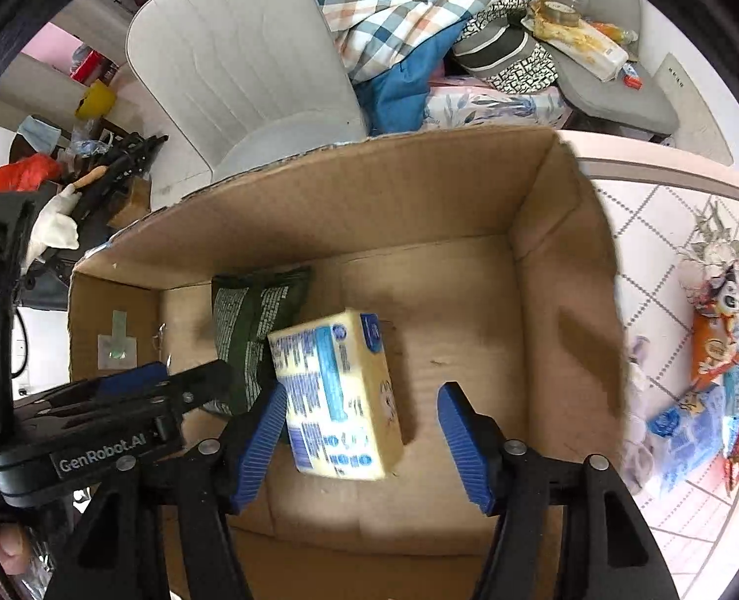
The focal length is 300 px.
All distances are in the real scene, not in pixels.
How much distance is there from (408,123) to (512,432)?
69.1 cm

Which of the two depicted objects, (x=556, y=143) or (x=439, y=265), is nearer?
(x=556, y=143)

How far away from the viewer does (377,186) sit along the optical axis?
129mm

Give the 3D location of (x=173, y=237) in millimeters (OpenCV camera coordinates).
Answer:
(-115, -38, 149)

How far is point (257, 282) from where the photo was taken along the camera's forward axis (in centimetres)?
20.2

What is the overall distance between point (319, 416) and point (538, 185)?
0.16 meters

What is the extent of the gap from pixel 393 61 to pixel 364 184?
0.58 m

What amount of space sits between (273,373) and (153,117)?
7.595 feet

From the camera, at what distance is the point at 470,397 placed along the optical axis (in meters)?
0.18

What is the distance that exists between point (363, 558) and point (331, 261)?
9.18 inches

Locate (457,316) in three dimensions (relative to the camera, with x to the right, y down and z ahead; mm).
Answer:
(56, 11, 190)

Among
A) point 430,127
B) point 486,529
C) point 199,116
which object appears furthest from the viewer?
point 430,127

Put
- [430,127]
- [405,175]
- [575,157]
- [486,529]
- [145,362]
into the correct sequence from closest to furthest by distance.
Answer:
[575,157]
[405,175]
[486,529]
[145,362]
[430,127]

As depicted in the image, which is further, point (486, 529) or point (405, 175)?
point (486, 529)

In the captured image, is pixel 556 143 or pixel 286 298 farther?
pixel 286 298

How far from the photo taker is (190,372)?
12.4 cm

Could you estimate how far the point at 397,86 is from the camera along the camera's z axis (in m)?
0.54

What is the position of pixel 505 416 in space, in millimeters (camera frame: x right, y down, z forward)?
(90, 76, 175)

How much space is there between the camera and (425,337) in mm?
193

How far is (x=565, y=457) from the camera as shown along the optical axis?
0.355 feet

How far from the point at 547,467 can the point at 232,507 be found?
80 millimetres

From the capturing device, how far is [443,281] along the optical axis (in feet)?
0.64

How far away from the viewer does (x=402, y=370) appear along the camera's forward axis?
0.637 ft
